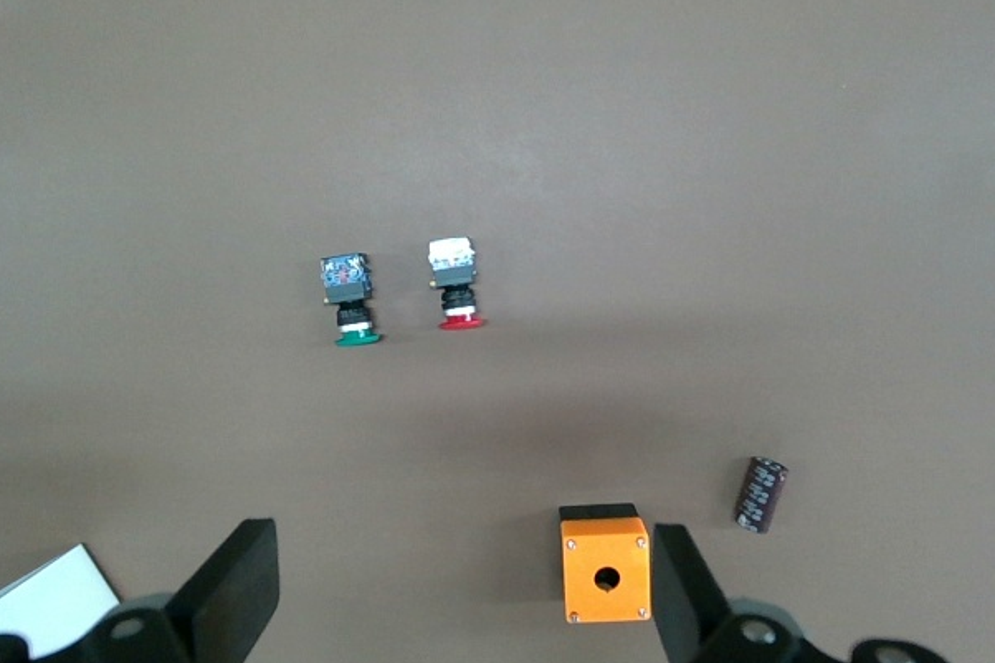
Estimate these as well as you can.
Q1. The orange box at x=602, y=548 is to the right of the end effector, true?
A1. yes

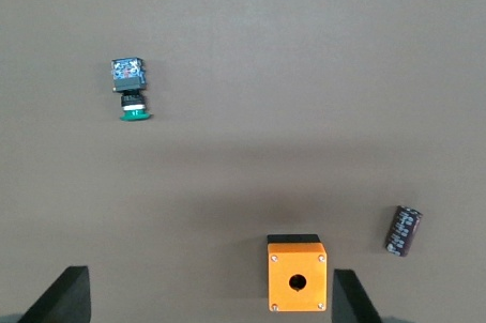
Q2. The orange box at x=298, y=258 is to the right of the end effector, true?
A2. yes

